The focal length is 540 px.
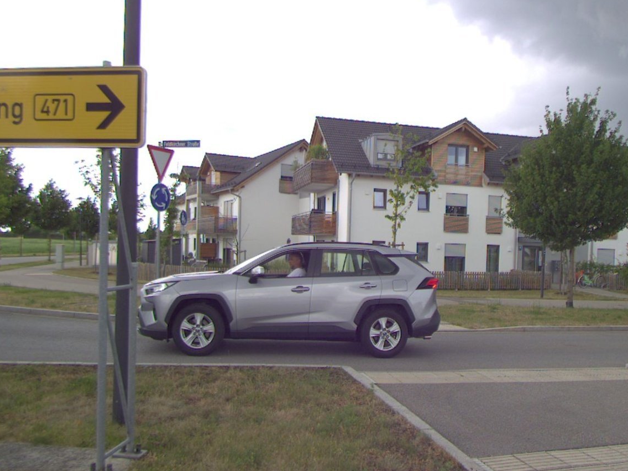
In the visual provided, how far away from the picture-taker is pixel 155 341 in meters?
8.36

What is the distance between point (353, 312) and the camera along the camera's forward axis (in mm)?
7873

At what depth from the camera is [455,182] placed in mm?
32357

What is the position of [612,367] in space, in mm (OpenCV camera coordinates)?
(4077, 1728, 7172)

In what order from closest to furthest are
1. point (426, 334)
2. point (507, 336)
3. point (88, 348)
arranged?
point (88, 348) → point (426, 334) → point (507, 336)

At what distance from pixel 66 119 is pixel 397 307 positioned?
18.5 feet

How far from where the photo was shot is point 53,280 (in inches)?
824

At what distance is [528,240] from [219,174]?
25243mm

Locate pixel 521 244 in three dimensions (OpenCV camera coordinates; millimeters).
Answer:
(13690, 589, 35237)

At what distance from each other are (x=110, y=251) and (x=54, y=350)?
29562 mm

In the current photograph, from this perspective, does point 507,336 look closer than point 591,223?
Yes

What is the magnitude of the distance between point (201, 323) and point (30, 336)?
281 cm

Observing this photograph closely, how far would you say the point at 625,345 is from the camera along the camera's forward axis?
368 inches

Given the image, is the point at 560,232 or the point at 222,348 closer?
the point at 222,348

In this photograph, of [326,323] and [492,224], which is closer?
[326,323]

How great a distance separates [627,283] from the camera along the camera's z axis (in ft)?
92.5

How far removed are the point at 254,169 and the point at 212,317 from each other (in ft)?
113

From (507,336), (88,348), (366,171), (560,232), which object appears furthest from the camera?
(366,171)

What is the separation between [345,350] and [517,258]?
28.0 meters

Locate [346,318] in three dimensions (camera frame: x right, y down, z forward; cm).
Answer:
(48, 117, 789)

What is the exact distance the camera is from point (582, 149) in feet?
54.4

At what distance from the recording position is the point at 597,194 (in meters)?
16.5

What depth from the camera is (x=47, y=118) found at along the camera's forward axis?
3.34m
